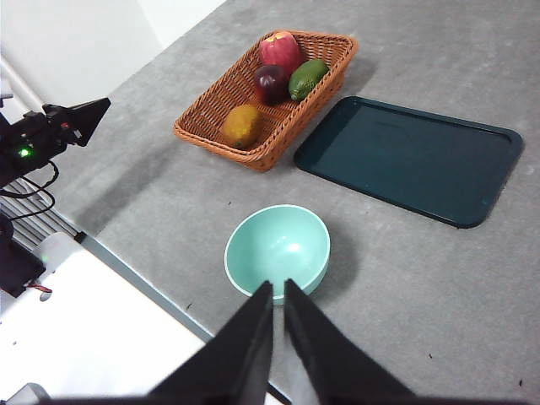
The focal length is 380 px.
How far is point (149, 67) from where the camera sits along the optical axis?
34.46 inches

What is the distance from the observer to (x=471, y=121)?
1.688 ft

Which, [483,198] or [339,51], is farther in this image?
[339,51]

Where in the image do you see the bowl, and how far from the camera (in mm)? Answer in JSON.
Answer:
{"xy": [277, 250], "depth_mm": 459}

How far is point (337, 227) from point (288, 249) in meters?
0.07

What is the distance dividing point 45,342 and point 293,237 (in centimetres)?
34.0

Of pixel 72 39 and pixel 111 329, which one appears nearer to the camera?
pixel 111 329

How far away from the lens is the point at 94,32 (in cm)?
139.4

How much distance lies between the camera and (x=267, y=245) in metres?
0.46

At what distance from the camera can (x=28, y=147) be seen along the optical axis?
1.548ft

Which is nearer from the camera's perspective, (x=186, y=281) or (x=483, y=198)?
(x=483, y=198)

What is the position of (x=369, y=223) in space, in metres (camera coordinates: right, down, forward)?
(0.114, 0.027, 0.467)

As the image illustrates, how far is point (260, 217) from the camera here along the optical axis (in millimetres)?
446

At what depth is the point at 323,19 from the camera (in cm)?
79.8

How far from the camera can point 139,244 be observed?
0.55 metres

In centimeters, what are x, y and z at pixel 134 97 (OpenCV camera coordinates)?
(-30.1, -22.1, 81.0)

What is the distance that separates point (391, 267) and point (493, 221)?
0.12 m

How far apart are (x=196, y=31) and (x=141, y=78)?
0.614 feet
